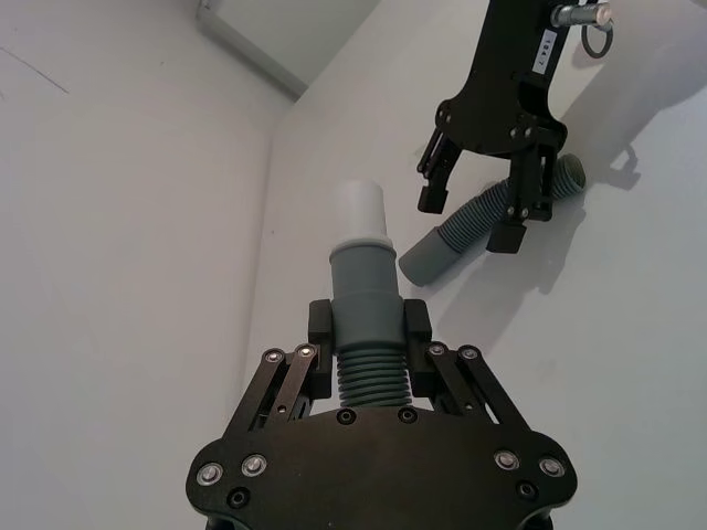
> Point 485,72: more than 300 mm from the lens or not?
No.
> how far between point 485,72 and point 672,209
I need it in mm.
About 136 mm.
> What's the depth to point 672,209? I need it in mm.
About 252 mm.
